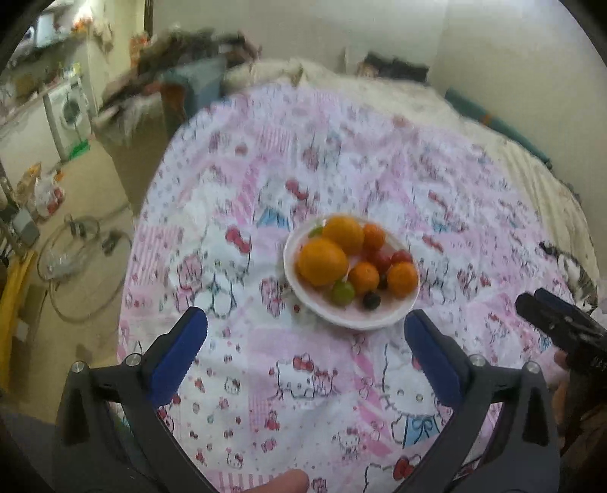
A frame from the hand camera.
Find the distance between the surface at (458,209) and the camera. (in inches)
17.6 in
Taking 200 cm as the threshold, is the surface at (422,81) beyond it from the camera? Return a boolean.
false
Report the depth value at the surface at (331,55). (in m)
1.188 m
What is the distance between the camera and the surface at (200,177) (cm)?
38.0 cm
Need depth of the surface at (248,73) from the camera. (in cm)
67.7 cm
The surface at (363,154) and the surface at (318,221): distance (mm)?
280 mm
